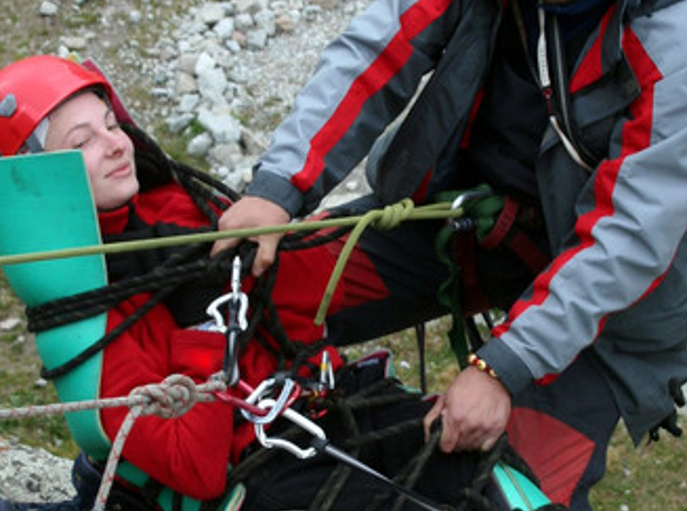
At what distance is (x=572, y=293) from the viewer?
3.64 m

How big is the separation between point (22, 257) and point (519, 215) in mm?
1525

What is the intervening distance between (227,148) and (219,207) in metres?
3.67

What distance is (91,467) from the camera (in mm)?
4255

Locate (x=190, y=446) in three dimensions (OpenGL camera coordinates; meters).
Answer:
(-0.42, -0.52, -3.74)

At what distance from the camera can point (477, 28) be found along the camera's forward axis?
4.00 m

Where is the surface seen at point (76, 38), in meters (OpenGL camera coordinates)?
(-1.76, 1.42, -9.12)

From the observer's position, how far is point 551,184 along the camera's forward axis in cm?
395

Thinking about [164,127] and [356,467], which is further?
[164,127]

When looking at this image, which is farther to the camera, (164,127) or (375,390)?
(164,127)

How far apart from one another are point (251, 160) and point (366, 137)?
152 inches

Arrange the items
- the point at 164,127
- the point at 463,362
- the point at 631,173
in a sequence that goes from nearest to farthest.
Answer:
the point at 631,173
the point at 463,362
the point at 164,127

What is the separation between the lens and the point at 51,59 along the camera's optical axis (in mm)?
3996

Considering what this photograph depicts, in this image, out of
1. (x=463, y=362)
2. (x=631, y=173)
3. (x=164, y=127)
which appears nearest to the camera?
(x=631, y=173)

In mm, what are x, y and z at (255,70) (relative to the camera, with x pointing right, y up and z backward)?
(-561, 1178, -8794)

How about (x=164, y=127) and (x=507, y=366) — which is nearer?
(x=507, y=366)

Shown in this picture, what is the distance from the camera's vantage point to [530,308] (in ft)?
12.1

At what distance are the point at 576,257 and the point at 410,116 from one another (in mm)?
798

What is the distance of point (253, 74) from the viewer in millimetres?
8755

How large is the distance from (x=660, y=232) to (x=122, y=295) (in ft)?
4.89

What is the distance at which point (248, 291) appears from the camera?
4.10 meters

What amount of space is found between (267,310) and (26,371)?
3333 mm

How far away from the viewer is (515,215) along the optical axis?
13.9 feet
